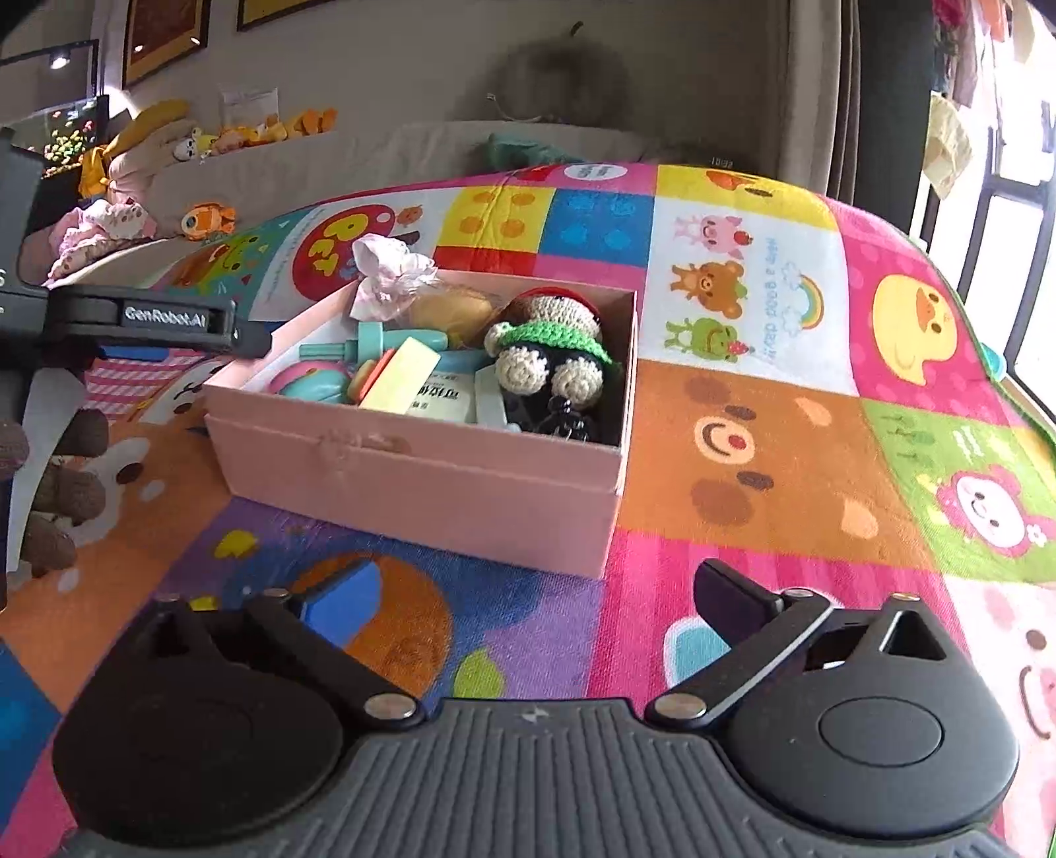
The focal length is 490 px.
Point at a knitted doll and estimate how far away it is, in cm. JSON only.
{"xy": [555, 344], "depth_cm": 23.0}
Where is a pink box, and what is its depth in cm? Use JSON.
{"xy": [536, 501], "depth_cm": 18.5}
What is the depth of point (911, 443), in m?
0.305
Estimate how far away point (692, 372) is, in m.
0.370
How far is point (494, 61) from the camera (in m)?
1.021
